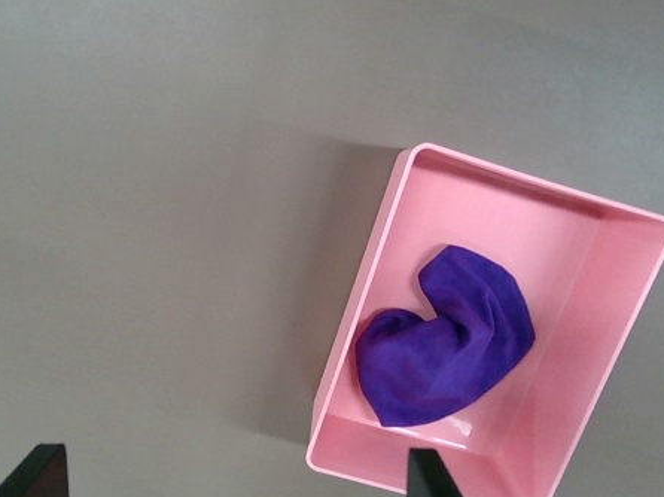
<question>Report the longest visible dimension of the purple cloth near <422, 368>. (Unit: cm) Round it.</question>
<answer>20</answer>
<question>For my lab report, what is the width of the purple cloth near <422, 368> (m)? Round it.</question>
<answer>0.12</answer>
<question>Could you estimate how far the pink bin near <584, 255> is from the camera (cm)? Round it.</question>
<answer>60</answer>
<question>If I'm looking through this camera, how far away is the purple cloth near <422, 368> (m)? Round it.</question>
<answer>0.58</answer>
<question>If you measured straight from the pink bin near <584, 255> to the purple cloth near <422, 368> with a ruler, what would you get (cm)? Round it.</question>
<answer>21</answer>
